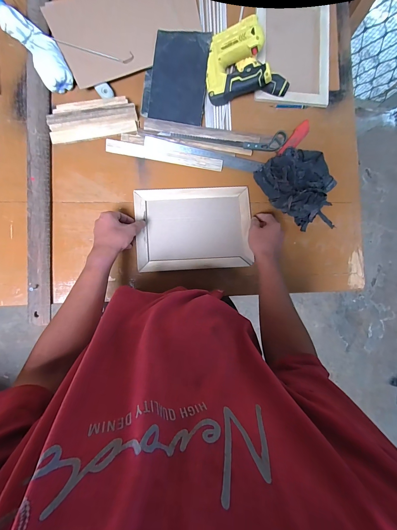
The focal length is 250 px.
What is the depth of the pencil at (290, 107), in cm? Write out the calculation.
Edges: (274, 106), (306, 107)
Actual size across the line of sight ≈ 8.8 cm
Size in the image = sqrt((306 - 274)^2 + (107 - 106)^2) = 32 px
Depth = focal length * actual size / size in the image = 250 * 8.8 / 32 = 68.8 cm
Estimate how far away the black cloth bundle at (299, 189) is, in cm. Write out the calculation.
Edges: (300, 149), (300, 231)
Actual size across the line of sight ≈ 21.3 cm
Size in the image = 231 - 149 = 82 px
Depth = focal length * actual size / size in the image = 250 * 21.3 / 82 = 64.9 cm
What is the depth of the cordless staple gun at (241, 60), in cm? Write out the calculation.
Edges: (245, 17), (283, 97)
Actual size across the line of sight ≈ 21.4 cm
Size in the image = sqrt((283 - 245)^2 + (97 - 17)^2) = 89 px
Depth = focal length * actual size / size in the image = 250 * 21.4 / 89 = 60.1 cm
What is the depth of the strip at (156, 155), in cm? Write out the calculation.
Edges: (105, 144), (222, 166)
Actual size across the line of sight ≈ 30.2 cm
Size in the image = sqrt((222 - 105)^2 + (166 - 144)^2) = 119 px
Depth = focal length * actual size / size in the image = 250 * 30.2 / 119 = 63.4 cm
